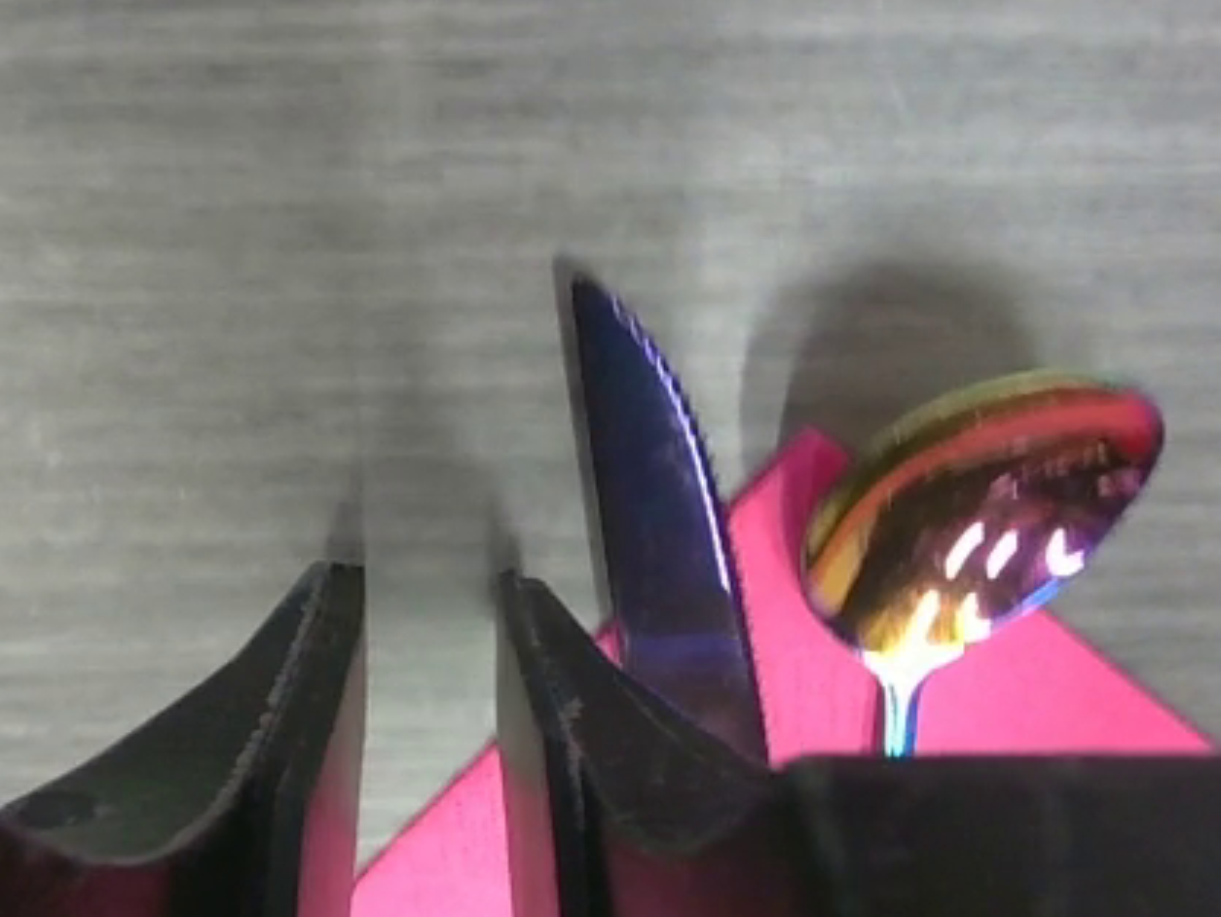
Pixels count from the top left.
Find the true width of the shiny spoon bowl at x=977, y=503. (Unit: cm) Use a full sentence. Measured across, the shiny spoon bowl at x=977, y=503 comes to 2.8 cm.
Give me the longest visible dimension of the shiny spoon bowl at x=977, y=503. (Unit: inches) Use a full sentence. Measured along its longest side, the shiny spoon bowl at x=977, y=503 is about 1.6 in.
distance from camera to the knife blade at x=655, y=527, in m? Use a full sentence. Seen from the camera, the knife blade at x=655, y=527 lies at a depth of 0.149 m.
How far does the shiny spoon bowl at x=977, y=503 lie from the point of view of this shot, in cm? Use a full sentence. The range from the camera to the shiny spoon bowl at x=977, y=503 is 12.2 cm.
